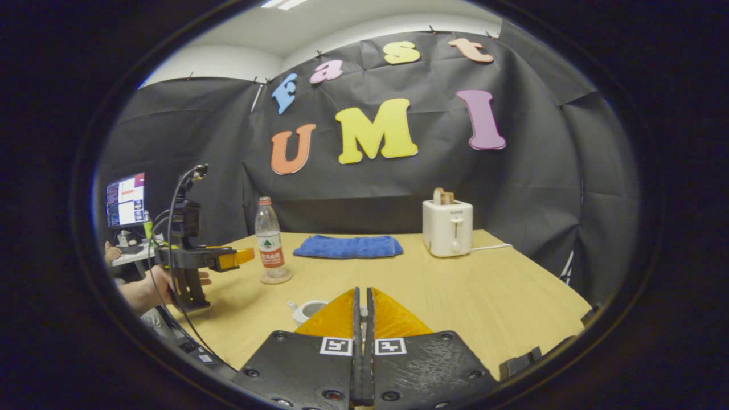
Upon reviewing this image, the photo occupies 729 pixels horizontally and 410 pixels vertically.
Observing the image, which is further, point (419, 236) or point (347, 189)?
point (347, 189)

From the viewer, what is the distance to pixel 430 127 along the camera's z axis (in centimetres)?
62.4

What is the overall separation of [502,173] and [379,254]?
56.7cm

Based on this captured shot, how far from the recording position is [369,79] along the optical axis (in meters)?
0.71

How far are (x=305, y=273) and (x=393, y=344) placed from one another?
420mm

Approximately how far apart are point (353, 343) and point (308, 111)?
111.9 centimetres

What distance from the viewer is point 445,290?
11.85 inches

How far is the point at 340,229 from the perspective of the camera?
82.8cm

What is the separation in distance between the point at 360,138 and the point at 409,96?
324mm

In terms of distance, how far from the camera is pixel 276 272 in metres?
0.38

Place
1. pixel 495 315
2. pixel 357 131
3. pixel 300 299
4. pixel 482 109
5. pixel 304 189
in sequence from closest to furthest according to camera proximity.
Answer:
pixel 495 315 → pixel 300 299 → pixel 482 109 → pixel 357 131 → pixel 304 189

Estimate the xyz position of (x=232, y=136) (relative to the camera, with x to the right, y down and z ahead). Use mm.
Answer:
(-941, -583, 912)

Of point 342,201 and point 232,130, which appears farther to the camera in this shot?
point 232,130

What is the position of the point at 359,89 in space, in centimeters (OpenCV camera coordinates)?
(-3.4, -69.2, 73.4)

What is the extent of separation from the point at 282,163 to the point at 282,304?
884mm

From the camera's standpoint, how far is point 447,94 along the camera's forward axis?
0.56 meters

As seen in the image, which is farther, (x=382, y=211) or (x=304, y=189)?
(x=304, y=189)

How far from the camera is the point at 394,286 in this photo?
34.7 centimetres

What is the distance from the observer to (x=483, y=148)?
53.4cm

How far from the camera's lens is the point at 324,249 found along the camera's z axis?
562 millimetres

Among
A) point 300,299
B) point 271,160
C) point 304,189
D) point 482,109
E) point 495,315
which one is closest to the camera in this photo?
point 495,315

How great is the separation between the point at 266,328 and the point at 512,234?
83.2 centimetres

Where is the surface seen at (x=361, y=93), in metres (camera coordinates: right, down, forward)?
(-0.022, -0.659, 0.731)
